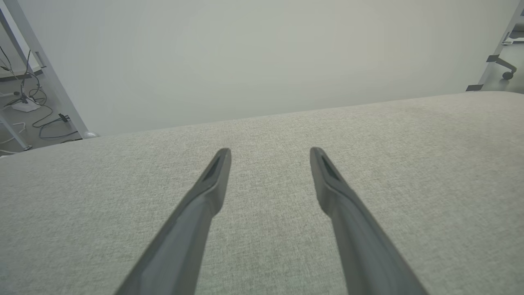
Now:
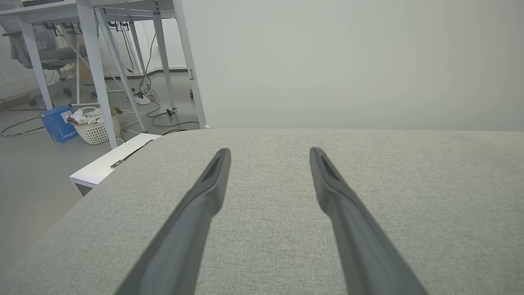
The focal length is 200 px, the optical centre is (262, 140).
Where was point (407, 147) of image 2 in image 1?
[352, 135]
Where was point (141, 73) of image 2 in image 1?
[26, 71]
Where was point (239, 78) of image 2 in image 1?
[117, 58]
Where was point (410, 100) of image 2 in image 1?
[344, 70]
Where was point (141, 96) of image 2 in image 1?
[24, 100]
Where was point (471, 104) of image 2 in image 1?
[404, 68]
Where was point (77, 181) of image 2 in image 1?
out of view
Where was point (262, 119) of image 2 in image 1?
[168, 114]
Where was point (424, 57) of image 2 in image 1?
[354, 14]
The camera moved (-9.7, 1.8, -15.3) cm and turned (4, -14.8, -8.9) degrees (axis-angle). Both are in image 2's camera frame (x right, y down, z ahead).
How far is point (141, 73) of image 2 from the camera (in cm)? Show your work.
Match in image 1: (26, 71)
Lens distortion: too large to triangulate
Depth by eye ≈ 253.1 cm
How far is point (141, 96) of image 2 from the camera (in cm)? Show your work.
Match in image 1: (24, 100)
Lens distortion: too large to triangulate
Depth by eye ≈ 194.7 cm
